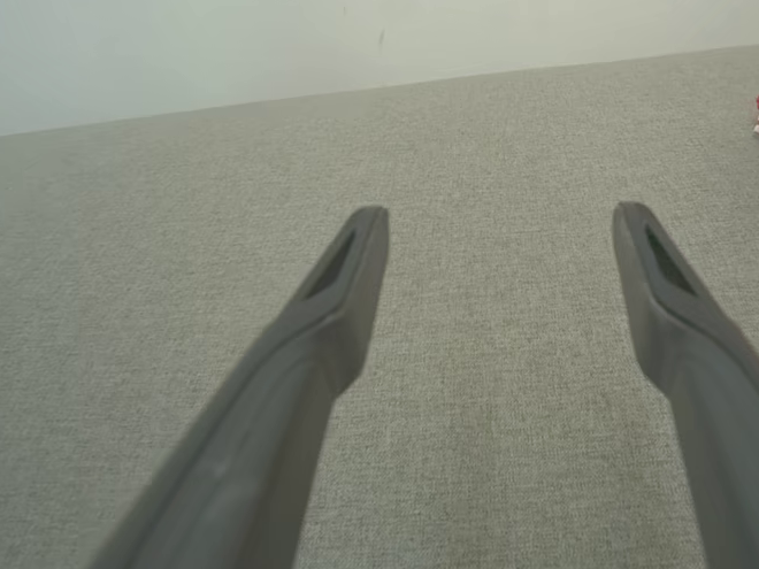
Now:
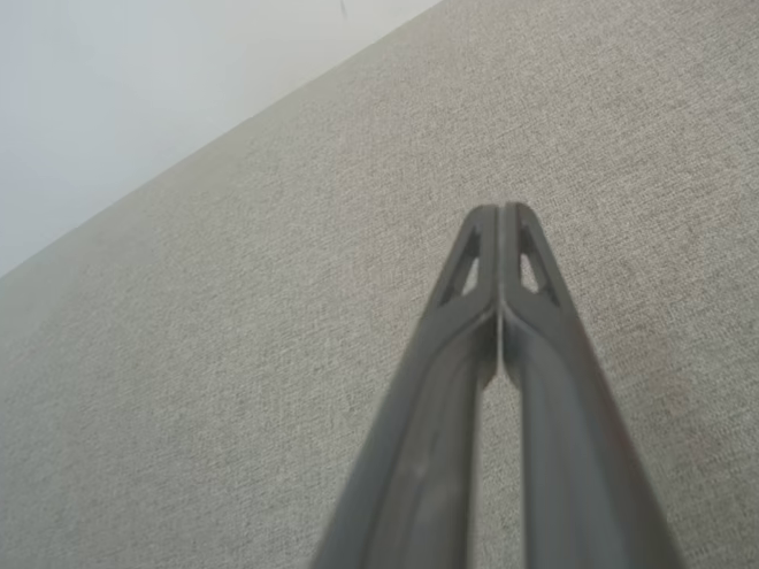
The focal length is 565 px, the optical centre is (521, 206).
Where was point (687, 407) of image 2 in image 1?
[626, 544]
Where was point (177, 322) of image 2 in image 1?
[143, 283]
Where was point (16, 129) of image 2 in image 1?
[19, 13]
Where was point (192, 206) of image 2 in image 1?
[188, 171]
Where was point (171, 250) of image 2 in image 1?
[154, 206]
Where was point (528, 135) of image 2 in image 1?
[545, 242]
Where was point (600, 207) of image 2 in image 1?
[594, 334]
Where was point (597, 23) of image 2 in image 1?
[629, 166]
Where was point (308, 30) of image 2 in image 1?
[346, 44]
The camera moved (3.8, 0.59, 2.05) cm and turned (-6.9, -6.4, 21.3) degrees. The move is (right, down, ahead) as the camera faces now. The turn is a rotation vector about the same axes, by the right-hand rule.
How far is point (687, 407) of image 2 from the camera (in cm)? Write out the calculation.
In image 1: (626, 544)
Lens distortion: small
With the camera's turn undone = (626, 544) rotated by (6.9, 6.4, -21.3) degrees = (786, 400)
Parallax in x = 786 - 687 = 99 px
Pixels from centre = 786 - 521 = 265 px
Depth = (focal length × move right - pixels from centre × move ahead) / parallax = (565 × 3.8 - 265 × 2.05) / 99 = (2147 - 543.25) / 99 = 1603.75 / 99 = 16.2 cm
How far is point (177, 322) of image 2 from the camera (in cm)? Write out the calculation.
In image 1: (143, 283)
Lens distortion: small
With the camera's turn undone = (143, 283) rotated by (6.9, 6.4, -21.3) degrees = (270, 323)
Parallax in x = 270 - 177 = 93 px
Pixels from centre = 270 - 521 = -251 px
Depth = (focal length × move right - pixels from centre × move ahead) / parallax = (565 × 3.8 - (-251) × 2.05) / 93 = (2147 - (-514.55)) / 93 = 2661.55 / 93 = 28.6 cm
